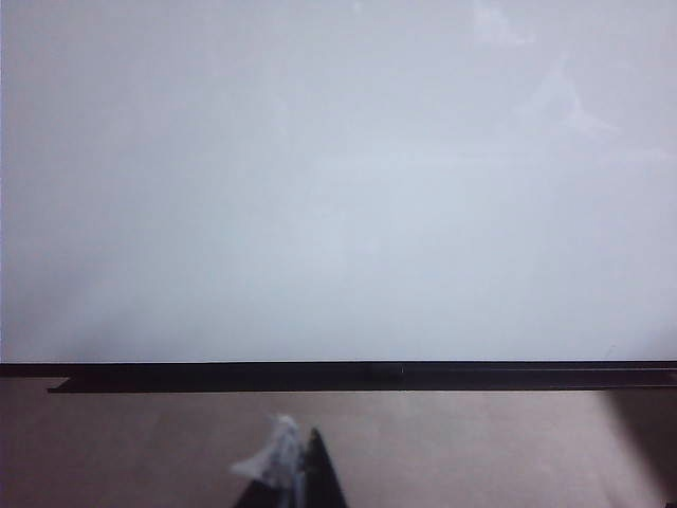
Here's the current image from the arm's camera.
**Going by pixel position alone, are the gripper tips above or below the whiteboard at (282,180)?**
Below.

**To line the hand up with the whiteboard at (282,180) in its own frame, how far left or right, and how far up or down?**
Left 0.05 m / down 0.06 m.

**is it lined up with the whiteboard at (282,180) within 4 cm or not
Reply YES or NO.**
NO.

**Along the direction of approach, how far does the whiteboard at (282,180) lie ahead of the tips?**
About 0.31 m.

